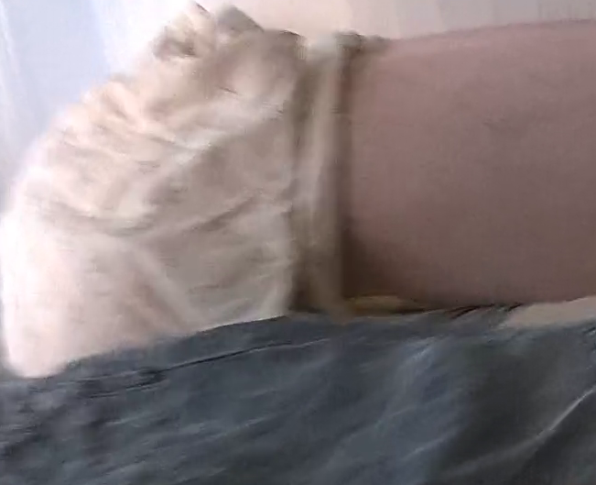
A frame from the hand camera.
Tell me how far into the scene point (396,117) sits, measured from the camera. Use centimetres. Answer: 48.4
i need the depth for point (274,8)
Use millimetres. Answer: 721
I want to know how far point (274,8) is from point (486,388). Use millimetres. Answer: 591
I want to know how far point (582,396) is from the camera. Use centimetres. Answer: 30.9
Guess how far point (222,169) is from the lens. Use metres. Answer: 0.481
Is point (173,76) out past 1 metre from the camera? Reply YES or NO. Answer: NO
